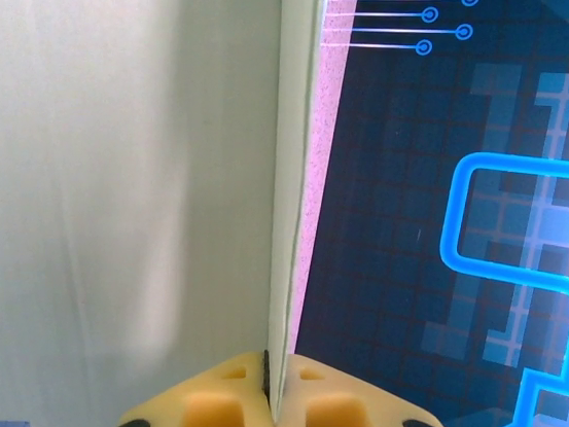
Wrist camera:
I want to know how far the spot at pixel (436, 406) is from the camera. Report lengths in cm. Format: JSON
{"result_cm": 44.8}

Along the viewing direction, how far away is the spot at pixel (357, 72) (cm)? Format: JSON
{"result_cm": 48.7}

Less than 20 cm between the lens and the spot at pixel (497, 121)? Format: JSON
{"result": false}

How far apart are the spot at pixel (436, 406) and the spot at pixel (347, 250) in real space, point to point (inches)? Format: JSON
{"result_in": 7.9}

